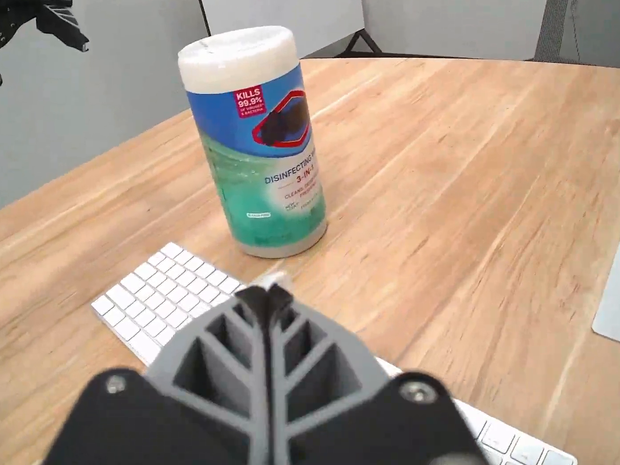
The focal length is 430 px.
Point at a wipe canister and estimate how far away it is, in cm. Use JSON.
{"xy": [240, 78], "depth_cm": 34.5}
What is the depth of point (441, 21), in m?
2.549
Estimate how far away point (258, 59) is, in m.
0.343
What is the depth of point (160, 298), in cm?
41.9
